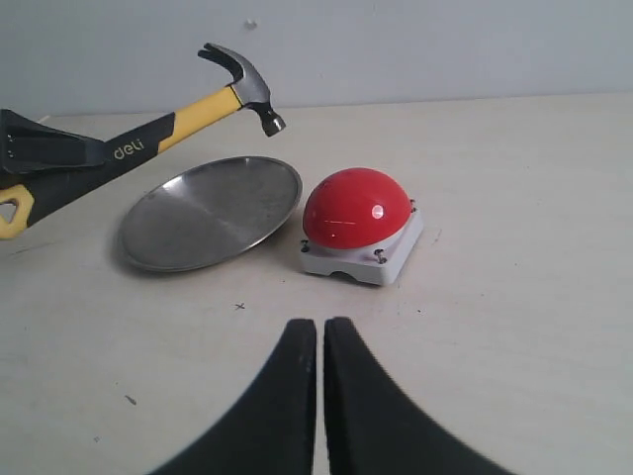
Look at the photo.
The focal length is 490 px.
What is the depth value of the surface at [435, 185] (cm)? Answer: Approximately 49.3 cm.
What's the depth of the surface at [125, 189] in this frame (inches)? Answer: Approximately 25.8 in.
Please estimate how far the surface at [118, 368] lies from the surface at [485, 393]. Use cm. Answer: Approximately 27.5 cm.
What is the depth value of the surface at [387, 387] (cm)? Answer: Approximately 8.5 cm.
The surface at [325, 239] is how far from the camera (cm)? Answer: Approximately 39.1 cm.
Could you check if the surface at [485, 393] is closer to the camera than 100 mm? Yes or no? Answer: No.
